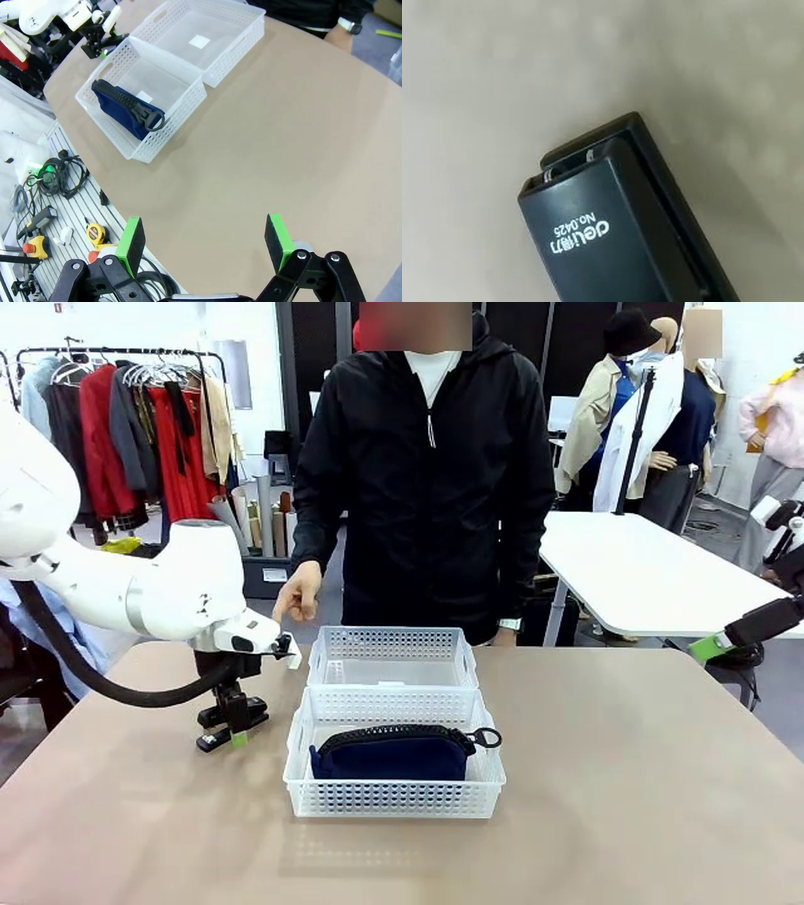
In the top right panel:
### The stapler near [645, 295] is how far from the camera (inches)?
Roughly 4.2 in

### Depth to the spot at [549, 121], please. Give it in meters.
Roughly 0.144 m

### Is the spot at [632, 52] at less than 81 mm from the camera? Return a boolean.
False

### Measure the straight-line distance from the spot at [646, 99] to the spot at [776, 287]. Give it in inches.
Roughly 3.0 in

